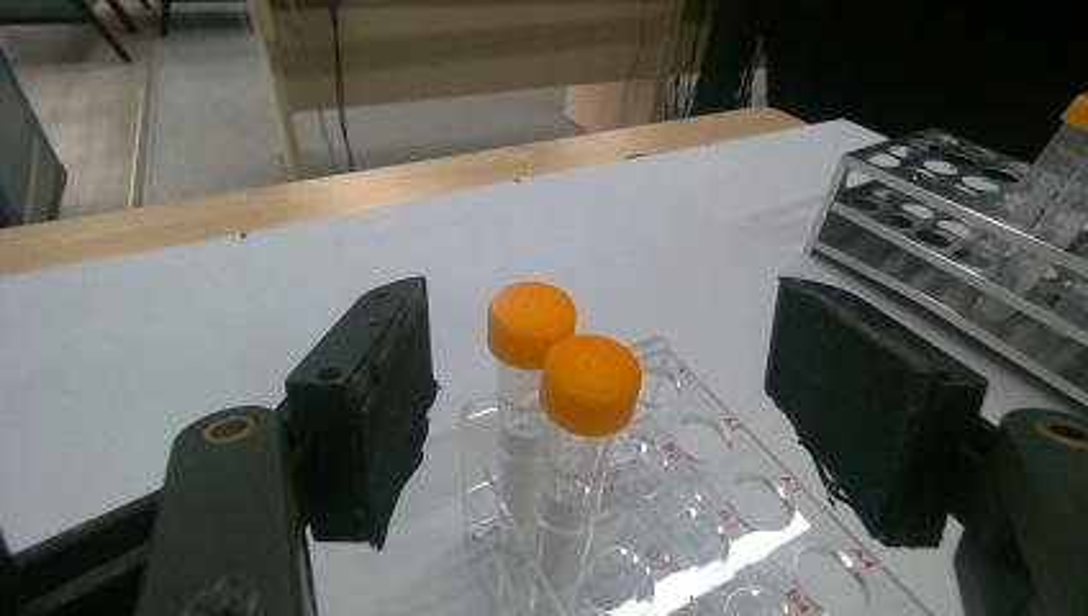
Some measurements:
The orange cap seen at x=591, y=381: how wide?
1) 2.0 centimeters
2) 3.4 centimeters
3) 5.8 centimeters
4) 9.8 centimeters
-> 1
